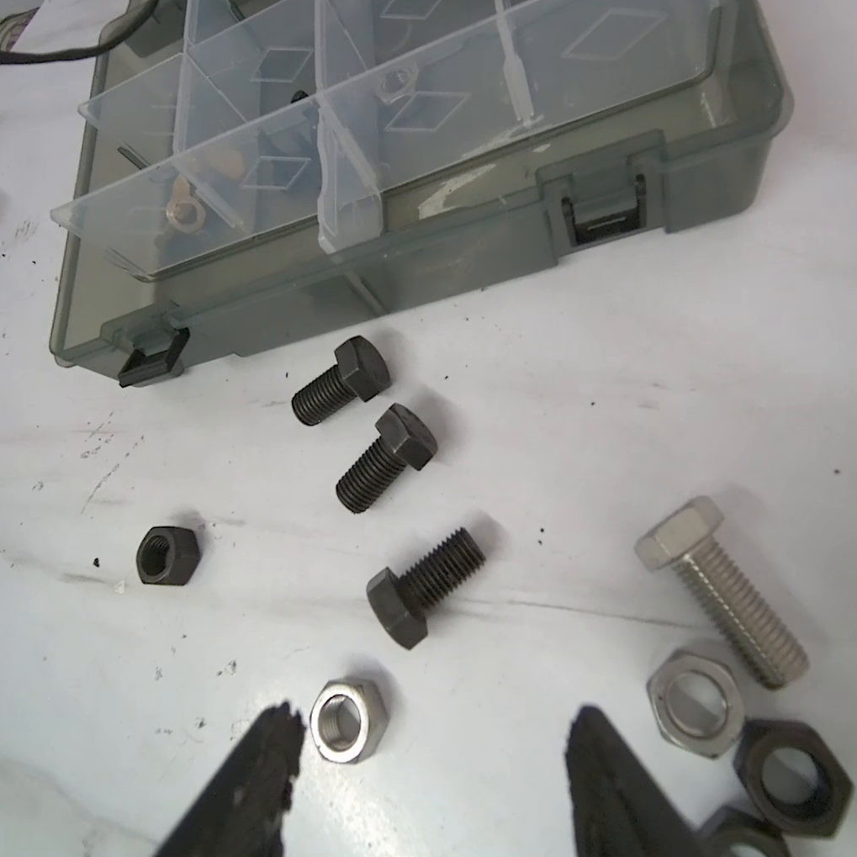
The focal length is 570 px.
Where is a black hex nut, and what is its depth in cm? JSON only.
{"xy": [166, 552], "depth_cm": 25.5}
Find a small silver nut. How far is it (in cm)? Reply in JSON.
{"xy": [346, 718], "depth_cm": 20.7}
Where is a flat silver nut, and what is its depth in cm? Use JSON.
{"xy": [690, 702], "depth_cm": 16.6}
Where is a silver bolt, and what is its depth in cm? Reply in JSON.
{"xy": [722, 591], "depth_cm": 15.9}
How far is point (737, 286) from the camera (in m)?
0.198
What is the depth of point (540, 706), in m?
0.184
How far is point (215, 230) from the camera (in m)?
0.283
